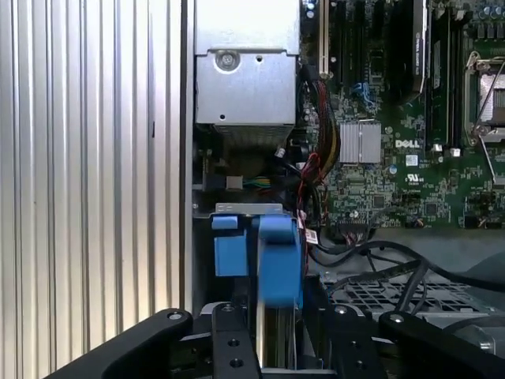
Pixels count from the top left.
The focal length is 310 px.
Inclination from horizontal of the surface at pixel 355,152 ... 3°
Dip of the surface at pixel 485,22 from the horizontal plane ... 1°
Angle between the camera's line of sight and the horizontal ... 89°
